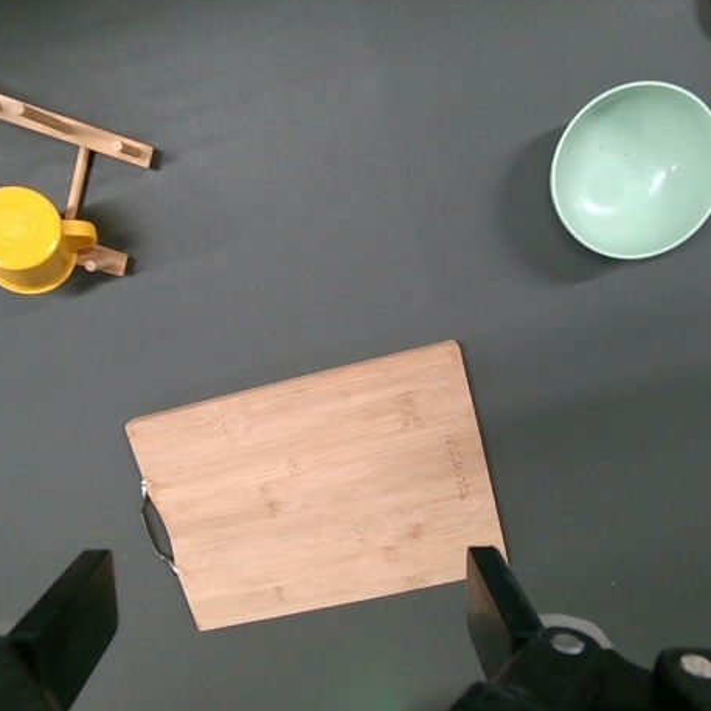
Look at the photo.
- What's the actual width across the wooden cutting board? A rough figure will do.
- It measures about 32 centimetres.
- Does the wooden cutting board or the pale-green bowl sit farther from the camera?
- The wooden cutting board is more distant.
